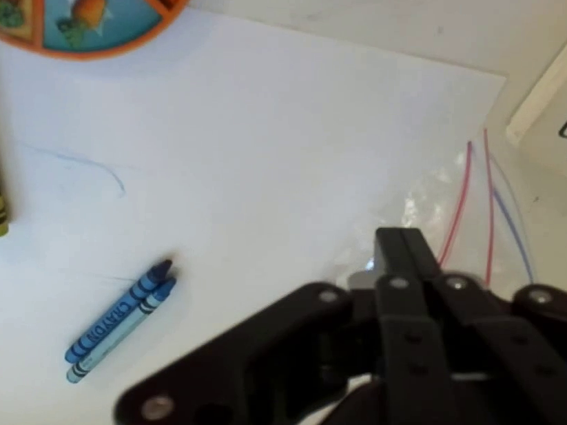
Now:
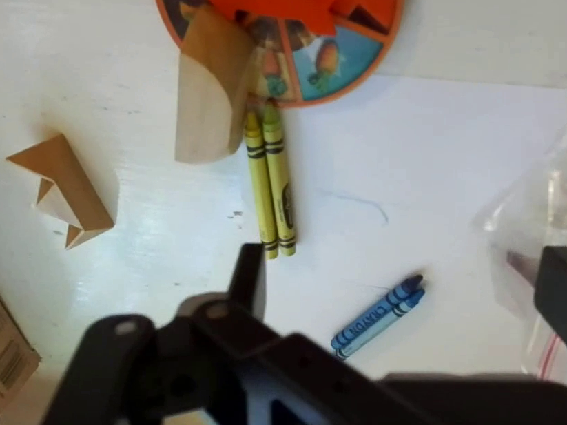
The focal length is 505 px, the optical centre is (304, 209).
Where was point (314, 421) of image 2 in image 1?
on the gripper
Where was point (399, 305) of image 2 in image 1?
[147, 299]
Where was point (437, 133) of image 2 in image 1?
[177, 79]
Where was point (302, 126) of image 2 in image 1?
[0, 52]
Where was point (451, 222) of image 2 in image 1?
[201, 194]
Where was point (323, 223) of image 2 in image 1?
[41, 192]
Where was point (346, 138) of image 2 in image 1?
[62, 74]
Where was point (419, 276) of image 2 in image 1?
[168, 262]
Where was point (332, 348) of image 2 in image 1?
[67, 361]
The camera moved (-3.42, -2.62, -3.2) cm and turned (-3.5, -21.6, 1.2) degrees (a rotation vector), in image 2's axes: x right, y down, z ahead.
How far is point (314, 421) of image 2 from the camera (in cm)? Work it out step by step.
In image 1: it moves with the camera, so can't triangulate
Depth by eye ~ 8.0 cm
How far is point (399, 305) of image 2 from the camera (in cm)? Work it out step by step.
In image 1: (147, 299)
Lens distortion: small
Corrected for the turn = (147, 299) rotated by (3.5, 21.6, -1.2) degrees = (344, 265)
Parallax in x = 344 - 399 = -55 px
Pixels from centre = 344 - 304 = 40 px
Depth = (focal length * move right - pixels from centre * move ahead) / parallax = (505 * (-3.42) - 40 * (-3.2)) / (-55) = (-1727.1 - (-128)) / (-55) = -1599.1 / (-55) = 29.1 cm
